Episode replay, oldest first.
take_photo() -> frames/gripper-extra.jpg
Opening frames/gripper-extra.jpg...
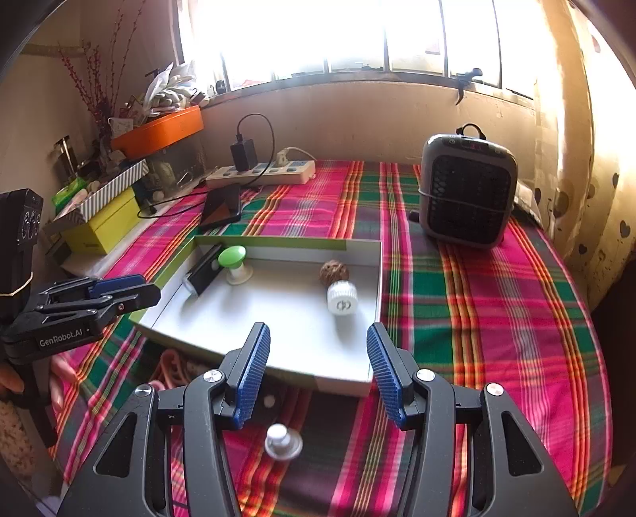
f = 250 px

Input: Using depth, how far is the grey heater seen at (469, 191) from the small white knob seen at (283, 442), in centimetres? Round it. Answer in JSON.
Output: {"result_cm": 29}
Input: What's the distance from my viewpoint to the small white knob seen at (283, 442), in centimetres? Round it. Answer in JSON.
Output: {"result_cm": 13}
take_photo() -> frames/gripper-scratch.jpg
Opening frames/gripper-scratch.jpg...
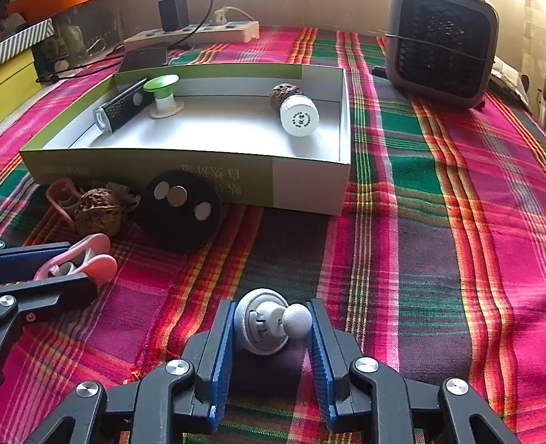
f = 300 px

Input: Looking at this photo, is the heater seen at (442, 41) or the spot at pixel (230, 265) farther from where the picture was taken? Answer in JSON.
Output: {"result": "heater seen at (442, 41)"}
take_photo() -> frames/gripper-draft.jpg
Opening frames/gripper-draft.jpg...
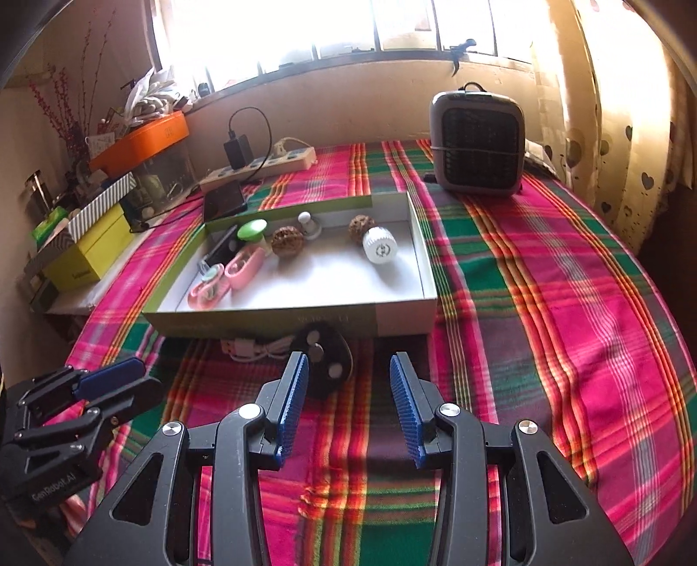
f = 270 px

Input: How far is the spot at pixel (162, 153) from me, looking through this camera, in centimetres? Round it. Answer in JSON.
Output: {"result_cm": 47}
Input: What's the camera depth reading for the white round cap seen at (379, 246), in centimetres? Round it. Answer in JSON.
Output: {"result_cm": 22}
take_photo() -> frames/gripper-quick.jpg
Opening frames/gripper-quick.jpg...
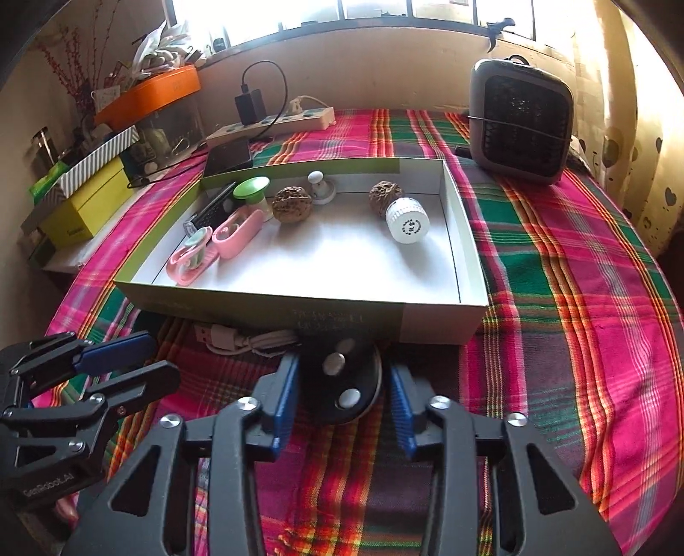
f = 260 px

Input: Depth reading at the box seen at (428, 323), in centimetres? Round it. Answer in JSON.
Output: {"result_cm": 11}
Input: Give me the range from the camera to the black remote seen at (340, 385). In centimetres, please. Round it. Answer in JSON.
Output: {"result_cm": 11}
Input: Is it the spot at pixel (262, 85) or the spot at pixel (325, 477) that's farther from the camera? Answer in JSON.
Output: {"result": "spot at pixel (262, 85)"}
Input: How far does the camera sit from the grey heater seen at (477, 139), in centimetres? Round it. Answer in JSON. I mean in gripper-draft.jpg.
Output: {"result_cm": 24}
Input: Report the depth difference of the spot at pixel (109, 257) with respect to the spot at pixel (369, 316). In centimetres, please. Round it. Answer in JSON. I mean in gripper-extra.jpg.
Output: {"result_cm": 16}
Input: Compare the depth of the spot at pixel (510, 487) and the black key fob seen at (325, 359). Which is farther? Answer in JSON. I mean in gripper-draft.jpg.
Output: {"result": "black key fob seen at (325, 359)"}
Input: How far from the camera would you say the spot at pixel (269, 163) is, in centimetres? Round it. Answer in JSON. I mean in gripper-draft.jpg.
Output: {"result_cm": 46}
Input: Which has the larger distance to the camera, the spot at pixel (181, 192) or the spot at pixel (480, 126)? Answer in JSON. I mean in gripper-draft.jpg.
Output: {"result": "spot at pixel (181, 192)"}
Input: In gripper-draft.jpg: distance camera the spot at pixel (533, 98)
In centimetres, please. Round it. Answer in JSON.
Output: {"result_cm": 40}
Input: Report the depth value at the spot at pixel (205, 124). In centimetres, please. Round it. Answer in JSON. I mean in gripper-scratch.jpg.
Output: {"result_cm": 24}
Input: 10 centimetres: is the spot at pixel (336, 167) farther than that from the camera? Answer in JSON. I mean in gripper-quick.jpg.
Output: {"result": true}
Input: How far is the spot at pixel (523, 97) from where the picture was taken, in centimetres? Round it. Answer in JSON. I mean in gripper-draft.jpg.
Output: {"result_cm": 40}
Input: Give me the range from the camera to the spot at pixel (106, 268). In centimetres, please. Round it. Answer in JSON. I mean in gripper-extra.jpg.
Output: {"result_cm": 35}
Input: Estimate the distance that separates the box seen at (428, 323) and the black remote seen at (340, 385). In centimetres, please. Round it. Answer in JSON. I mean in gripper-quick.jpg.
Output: {"result_cm": 5}
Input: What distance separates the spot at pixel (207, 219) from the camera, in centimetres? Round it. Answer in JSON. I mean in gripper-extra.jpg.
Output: {"result_cm": 38}
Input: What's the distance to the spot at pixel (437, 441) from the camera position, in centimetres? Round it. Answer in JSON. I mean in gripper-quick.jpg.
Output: {"result_cm": 6}
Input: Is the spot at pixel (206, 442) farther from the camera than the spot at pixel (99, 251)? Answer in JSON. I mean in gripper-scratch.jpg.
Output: {"result": false}
